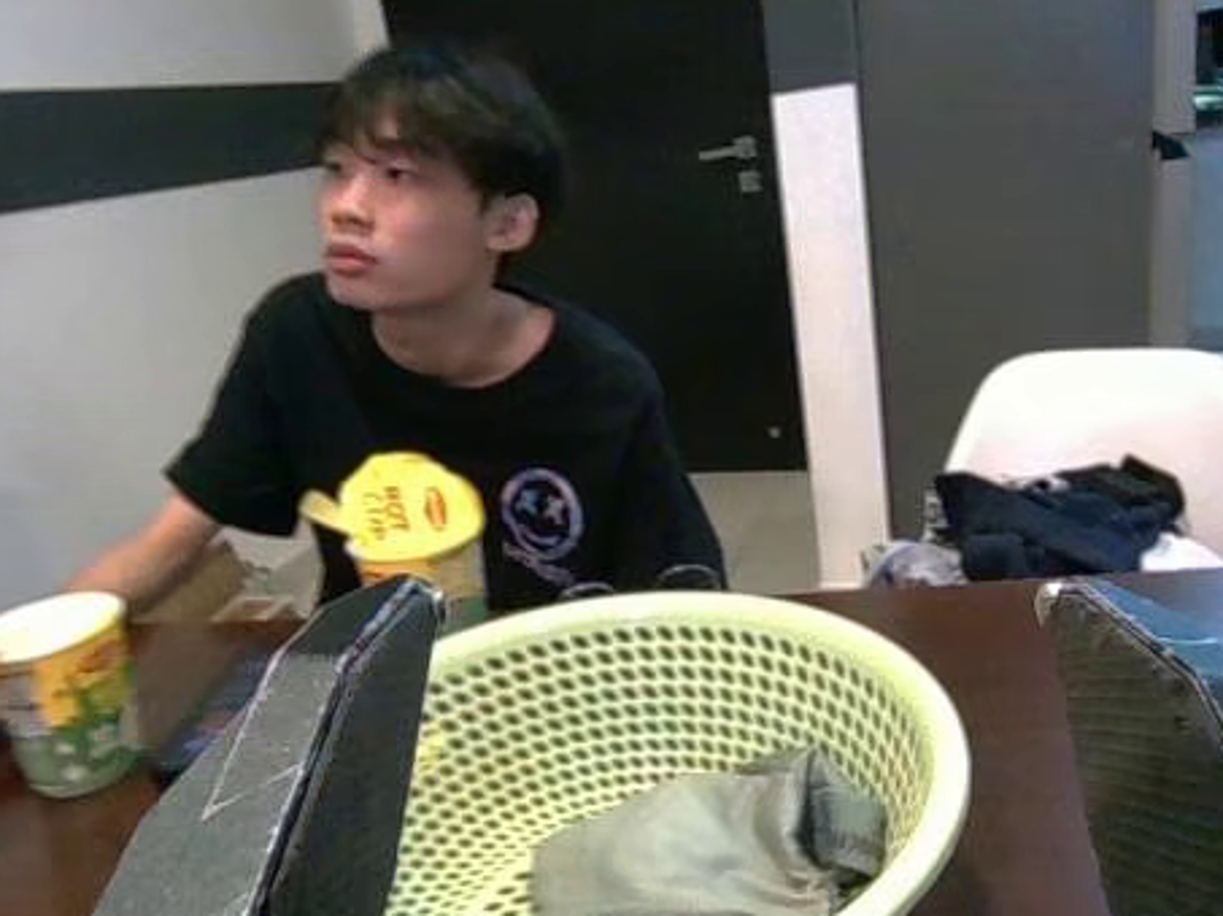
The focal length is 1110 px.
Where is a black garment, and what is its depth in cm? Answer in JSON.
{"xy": [568, 474], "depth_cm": 100.5}
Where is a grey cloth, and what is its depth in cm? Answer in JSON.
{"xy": [665, 893], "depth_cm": 48.1}
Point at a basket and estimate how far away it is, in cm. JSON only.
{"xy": [568, 709], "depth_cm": 59.1}
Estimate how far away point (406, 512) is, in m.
0.75
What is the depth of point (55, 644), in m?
0.67
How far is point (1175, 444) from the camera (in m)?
1.09
